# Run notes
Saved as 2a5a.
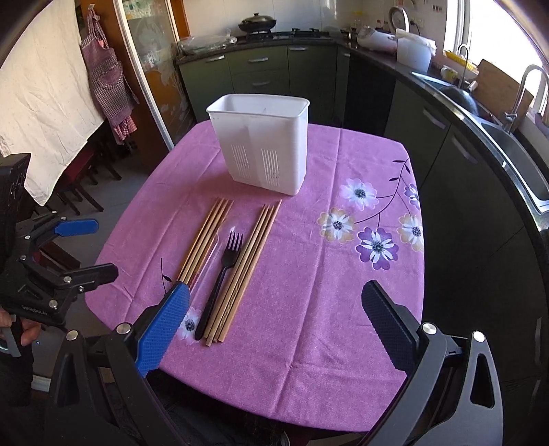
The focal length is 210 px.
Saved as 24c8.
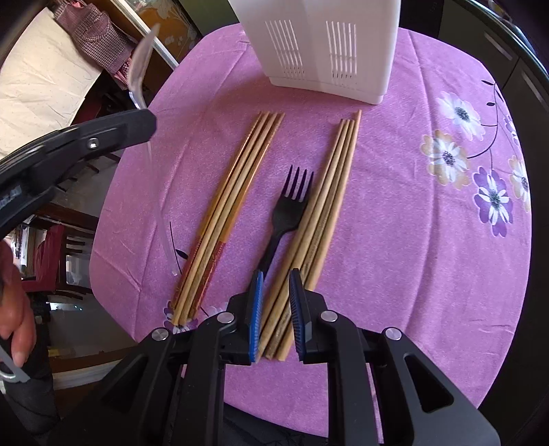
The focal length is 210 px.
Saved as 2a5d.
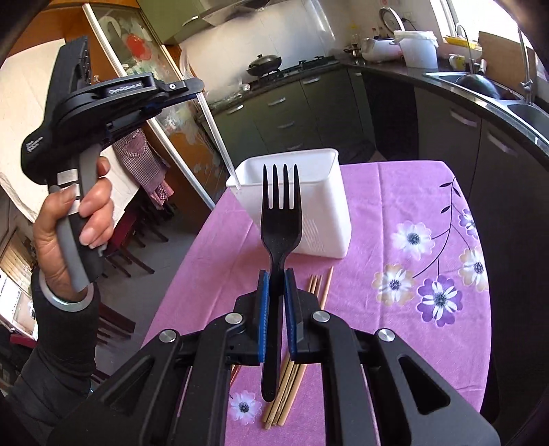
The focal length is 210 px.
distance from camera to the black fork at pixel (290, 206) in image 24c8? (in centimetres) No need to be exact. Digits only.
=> 18
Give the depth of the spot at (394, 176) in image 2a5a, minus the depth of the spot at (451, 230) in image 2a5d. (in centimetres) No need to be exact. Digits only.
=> 12
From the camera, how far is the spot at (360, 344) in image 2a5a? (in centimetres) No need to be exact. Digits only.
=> 22
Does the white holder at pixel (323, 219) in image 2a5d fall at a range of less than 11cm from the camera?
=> no
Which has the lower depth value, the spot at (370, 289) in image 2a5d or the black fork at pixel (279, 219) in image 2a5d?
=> black fork at pixel (279, 219) in image 2a5d
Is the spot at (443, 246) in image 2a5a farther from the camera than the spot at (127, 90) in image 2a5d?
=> yes
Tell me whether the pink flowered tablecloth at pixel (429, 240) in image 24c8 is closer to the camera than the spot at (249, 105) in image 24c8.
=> yes
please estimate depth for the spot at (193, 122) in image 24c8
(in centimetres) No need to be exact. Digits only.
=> 23
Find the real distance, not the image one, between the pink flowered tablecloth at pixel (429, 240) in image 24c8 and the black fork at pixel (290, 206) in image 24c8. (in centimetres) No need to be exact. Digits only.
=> 12
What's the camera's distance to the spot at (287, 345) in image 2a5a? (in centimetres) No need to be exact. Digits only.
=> 24
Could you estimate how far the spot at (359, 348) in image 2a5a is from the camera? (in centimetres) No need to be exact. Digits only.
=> 22
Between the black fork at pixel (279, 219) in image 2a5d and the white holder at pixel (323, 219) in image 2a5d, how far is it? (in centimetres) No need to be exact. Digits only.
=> 13
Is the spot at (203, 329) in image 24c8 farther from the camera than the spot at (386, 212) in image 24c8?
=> no
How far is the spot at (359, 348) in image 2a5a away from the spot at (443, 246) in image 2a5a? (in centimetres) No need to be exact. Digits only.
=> 65
